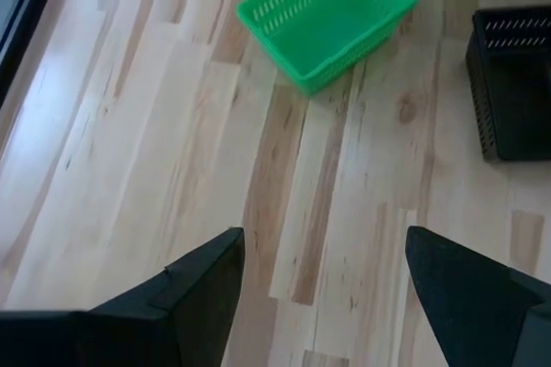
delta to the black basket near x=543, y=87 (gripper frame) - 0.258 m to the right; 0.035 m up; 0.282 m forward.
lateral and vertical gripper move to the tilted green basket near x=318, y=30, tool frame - 0.011 m to the right; 0.097 m up.
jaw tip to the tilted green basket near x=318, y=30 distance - 0.350 m.
